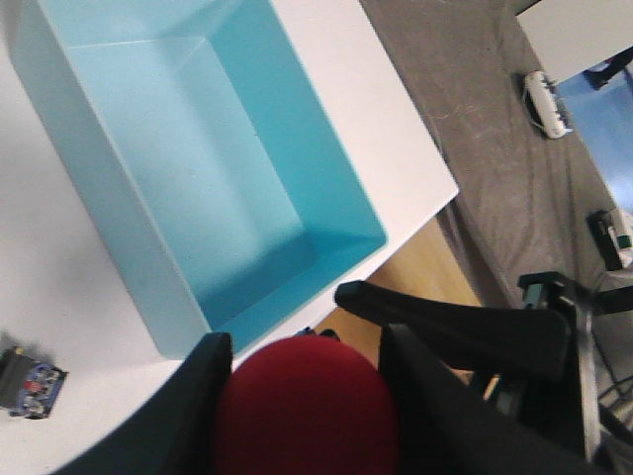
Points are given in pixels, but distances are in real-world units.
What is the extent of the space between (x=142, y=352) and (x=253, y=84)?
0.956ft

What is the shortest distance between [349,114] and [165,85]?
0.982 ft

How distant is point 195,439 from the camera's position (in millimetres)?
75

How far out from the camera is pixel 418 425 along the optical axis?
0.081m

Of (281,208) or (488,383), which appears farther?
(281,208)

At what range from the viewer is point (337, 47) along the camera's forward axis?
2.363 ft

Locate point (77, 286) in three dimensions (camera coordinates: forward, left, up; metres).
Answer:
(0.378, 0.185, -0.055)

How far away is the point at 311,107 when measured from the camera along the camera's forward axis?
500 millimetres

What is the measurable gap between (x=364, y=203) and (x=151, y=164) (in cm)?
21.3

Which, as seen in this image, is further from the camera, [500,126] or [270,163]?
[500,126]

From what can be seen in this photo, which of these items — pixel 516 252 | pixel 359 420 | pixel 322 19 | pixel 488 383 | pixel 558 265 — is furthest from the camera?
pixel 558 265

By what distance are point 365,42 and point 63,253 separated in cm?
56.9

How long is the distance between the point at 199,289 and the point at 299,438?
38.2cm

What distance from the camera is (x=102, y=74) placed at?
43.3cm

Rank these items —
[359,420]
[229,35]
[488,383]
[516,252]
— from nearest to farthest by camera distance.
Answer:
[359,420]
[488,383]
[229,35]
[516,252]

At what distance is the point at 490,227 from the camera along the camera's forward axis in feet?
3.020

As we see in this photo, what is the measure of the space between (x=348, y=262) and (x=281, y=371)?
39.7 cm

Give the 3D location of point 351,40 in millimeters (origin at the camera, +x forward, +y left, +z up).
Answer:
(748, -53, 270)

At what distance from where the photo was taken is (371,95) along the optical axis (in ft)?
2.459

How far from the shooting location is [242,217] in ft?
1.655

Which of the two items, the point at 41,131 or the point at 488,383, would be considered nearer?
the point at 488,383

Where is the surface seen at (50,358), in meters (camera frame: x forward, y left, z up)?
(0.353, 0.192, -0.103)

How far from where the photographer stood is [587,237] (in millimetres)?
1185
